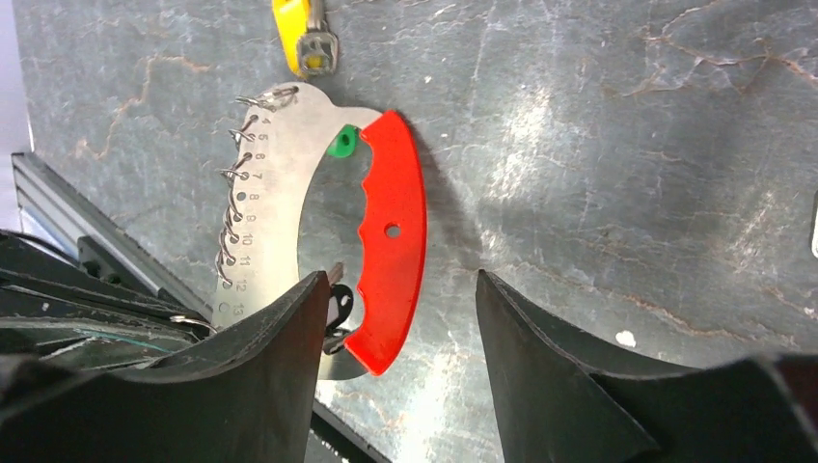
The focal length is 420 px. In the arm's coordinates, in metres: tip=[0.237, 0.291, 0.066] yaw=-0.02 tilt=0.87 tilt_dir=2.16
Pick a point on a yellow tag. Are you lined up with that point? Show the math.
Yellow tag: at (293, 29)
Going straight down, the gripper lands at: (468, 250)
Offset right in the image: about -0.094 m
Offset up in the image: about 0.107 m
Image right, in the arm's axes = (cos(yaw), sin(yaw)) = (cos(-0.02), sin(-0.02)) = (1.000, -0.020)
Image up, in the arm's axes = (-sin(yaw), cos(yaw)) = (0.020, 1.000)
Move = offset right * image right + offset up * image up = -0.094 * (1.000, -0.020) + 0.107 * (0.020, 1.000) = (-0.092, 0.109) m
New position = tip + move = (0.237, 0.291) + (-0.092, 0.109) = (0.145, 0.400) m
Length of the move = sqrt((-0.092)^2 + 0.109^2) = 0.143 m
Lined up (within 0.02 m)? 0.143 >= 0.02, so no
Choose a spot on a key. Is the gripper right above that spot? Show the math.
Key: at (319, 40)
Going straight down, the gripper lands at: (468, 250)
Offset right in the image: about -0.080 m
Offset up in the image: about 0.100 m
Image right, in the arm's axes = (cos(yaw), sin(yaw)) = (cos(-0.02), sin(-0.02)) = (1.000, -0.020)
Image up, in the arm's axes = (-sin(yaw), cos(yaw)) = (0.020, 1.000)
Move = offset right * image right + offset up * image up = -0.080 * (1.000, -0.020) + 0.100 * (0.020, 1.000) = (-0.078, 0.102) m
New position = tip + move = (0.237, 0.291) + (-0.078, 0.102) = (0.159, 0.393) m
Length of the move = sqrt((-0.078)^2 + 0.102^2) = 0.128 m
Lined up (within 0.02 m)? 0.128 >= 0.02, so no
